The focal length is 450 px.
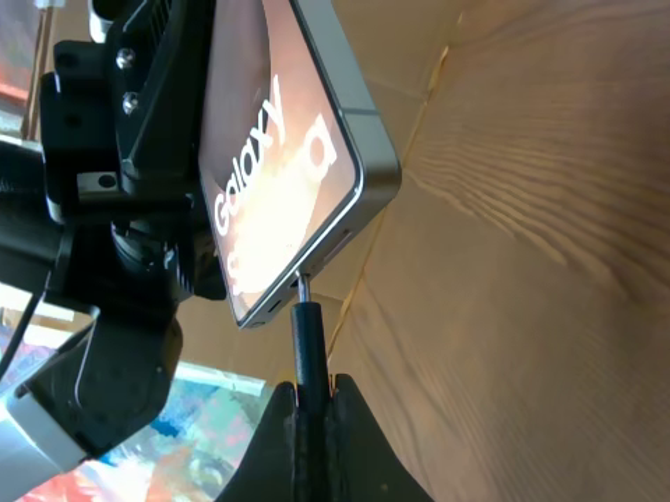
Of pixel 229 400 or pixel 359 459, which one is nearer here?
pixel 359 459

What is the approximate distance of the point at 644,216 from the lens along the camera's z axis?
0.304m

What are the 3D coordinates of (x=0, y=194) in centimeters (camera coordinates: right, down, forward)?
(-16.2, -2.7, 20.6)

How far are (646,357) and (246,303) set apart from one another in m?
0.262

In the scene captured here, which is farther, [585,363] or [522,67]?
[522,67]

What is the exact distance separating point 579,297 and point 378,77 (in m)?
0.518

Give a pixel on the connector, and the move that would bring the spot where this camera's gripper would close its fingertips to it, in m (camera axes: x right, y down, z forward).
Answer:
(306, 328), offset (0.001, -0.018, -0.002)

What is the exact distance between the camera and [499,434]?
14.71 inches

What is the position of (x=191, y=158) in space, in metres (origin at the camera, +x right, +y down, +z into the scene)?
(-0.047, -0.030, 0.145)

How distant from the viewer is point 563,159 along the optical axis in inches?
15.55

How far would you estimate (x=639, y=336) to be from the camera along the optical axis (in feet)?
0.925

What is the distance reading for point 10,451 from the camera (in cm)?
21.5

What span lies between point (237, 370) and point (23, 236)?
2.312 feet

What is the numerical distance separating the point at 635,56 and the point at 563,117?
2.79 inches

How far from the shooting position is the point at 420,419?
1.628 ft

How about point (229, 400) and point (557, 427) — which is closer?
point (557, 427)

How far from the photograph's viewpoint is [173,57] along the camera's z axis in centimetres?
12.4

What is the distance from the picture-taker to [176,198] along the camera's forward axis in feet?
0.534
